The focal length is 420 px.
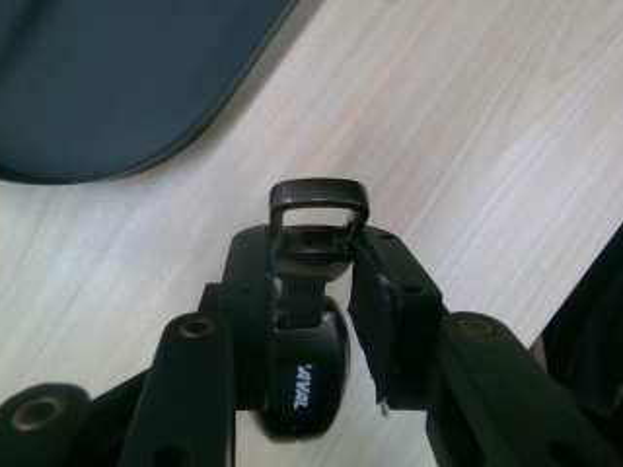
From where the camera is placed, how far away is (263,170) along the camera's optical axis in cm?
18.3

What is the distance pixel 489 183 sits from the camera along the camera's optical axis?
0.201m

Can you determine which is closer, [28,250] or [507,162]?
[28,250]

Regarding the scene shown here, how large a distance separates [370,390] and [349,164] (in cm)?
10.6

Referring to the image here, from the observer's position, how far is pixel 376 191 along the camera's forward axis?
19.3 centimetres

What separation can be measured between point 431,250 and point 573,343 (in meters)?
0.147

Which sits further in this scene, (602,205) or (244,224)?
(602,205)

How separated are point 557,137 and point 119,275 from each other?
208mm

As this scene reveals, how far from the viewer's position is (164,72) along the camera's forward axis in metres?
0.172

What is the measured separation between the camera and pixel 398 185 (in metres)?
0.194

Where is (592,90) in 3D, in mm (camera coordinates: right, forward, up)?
(127, 204, 65)

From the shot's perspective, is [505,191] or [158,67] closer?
[158,67]

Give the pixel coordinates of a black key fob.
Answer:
[306,374]

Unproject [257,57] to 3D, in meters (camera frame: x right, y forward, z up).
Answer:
(-0.022, 0.171, 0.072)

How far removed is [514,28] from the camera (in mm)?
195

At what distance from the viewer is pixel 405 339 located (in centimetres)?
7.9

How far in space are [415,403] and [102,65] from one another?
0.558 feet

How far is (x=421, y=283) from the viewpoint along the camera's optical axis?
0.081m
